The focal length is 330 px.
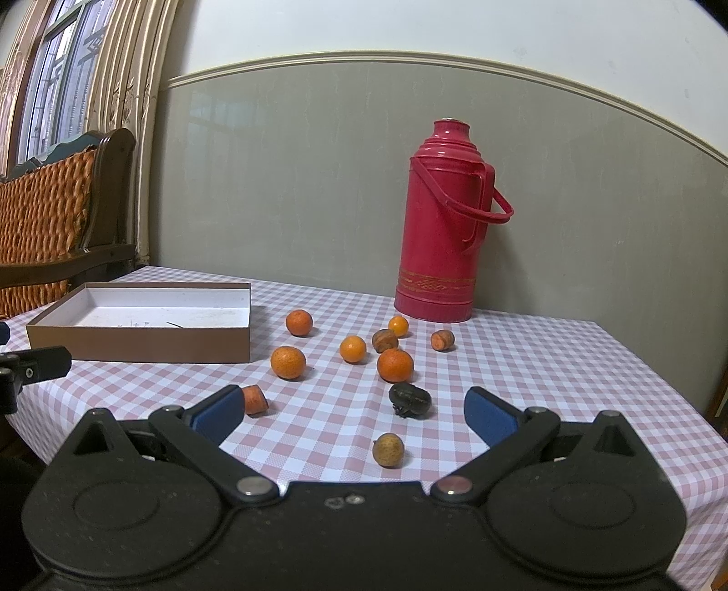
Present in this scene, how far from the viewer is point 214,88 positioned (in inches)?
27.83

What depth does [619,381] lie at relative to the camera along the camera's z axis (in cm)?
38.5

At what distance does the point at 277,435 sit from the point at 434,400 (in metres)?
0.17

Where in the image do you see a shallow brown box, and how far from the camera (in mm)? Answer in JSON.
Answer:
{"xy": [136, 348], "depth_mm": 346}

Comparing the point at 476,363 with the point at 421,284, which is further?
the point at 421,284

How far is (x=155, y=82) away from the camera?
0.68 m

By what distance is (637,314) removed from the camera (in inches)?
25.00

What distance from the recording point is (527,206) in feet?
2.11

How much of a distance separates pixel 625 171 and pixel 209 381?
91.8 centimetres

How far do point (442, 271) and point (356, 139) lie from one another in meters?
0.36

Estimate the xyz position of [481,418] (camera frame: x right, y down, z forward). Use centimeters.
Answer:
(4.7, 4.2, 11.6)

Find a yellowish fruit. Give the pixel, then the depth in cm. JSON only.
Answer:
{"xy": [388, 449], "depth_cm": 24.1}

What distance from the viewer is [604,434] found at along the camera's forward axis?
7.0 cm

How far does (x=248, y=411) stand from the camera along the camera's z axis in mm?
289

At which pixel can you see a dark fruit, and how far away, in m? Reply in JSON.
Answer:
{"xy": [409, 399], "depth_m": 0.305}

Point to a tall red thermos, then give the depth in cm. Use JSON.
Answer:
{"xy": [443, 222], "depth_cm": 54.9}

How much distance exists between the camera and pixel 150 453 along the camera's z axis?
0.250ft

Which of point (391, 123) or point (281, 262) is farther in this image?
point (281, 262)

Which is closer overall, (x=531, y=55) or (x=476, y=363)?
(x=476, y=363)

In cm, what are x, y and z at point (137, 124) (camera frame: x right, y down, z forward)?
(-62.1, -52.0, 71.2)

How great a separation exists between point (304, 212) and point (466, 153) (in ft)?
1.28
